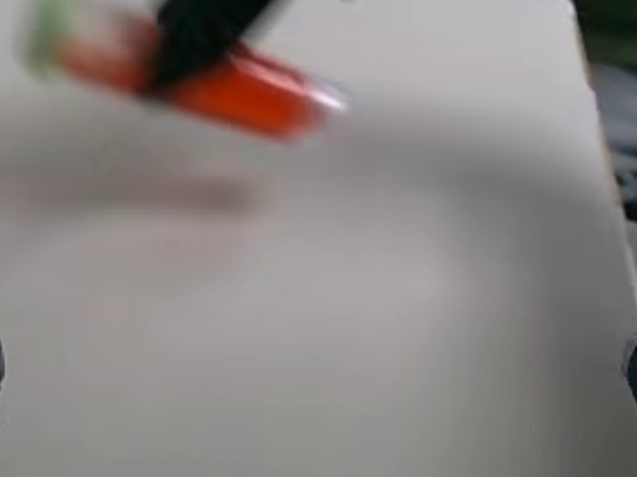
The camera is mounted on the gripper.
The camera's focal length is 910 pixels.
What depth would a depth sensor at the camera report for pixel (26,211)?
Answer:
33.3 centimeters
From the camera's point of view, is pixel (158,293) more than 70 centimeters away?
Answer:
No
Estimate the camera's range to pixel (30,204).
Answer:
33.6 centimeters
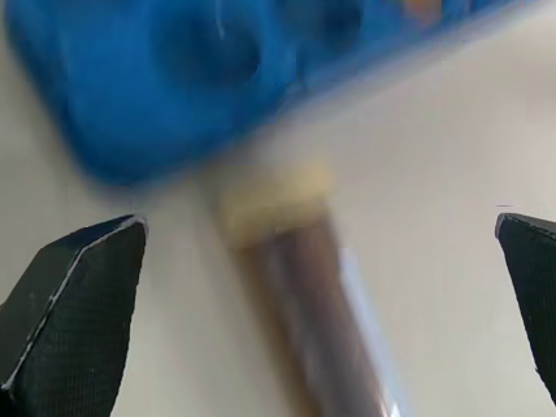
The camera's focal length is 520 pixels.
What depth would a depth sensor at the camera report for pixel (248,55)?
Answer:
13.5 centimeters
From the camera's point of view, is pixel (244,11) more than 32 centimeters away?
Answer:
No
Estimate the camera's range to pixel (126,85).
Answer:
12.2 centimeters
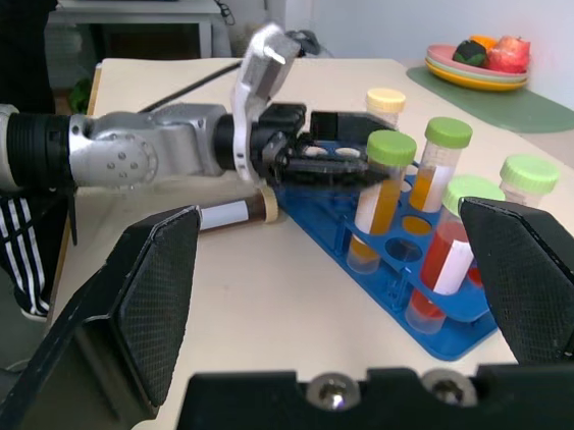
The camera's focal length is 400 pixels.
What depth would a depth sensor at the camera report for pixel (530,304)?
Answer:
7.3 centimeters
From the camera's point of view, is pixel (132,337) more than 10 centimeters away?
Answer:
No
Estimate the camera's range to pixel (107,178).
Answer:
29.7 centimeters
